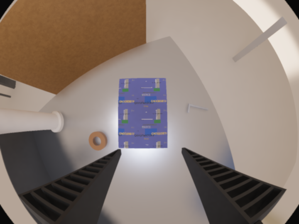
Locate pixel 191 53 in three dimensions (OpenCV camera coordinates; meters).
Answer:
(0.520, -0.725, 1.146)

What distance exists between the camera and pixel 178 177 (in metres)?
0.341

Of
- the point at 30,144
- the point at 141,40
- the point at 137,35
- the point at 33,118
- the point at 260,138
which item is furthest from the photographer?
the point at 260,138

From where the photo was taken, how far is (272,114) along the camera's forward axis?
3.639 ft

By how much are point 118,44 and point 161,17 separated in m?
1.216

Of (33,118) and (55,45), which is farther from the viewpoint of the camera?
(55,45)

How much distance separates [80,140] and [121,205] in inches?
12.46

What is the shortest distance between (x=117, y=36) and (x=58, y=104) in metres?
0.511

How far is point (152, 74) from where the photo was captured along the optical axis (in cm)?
37.3

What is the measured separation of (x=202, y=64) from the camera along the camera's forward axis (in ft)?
3.719

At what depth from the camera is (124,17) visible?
0.418m

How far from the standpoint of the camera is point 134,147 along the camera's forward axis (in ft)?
1.111

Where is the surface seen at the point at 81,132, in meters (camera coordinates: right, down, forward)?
(-0.254, 0.078, 0.349)

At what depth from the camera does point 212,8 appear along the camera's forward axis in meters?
1.303

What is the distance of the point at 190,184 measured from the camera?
338 millimetres

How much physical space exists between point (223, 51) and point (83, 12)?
67.69 inches

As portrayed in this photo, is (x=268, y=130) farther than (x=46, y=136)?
Yes
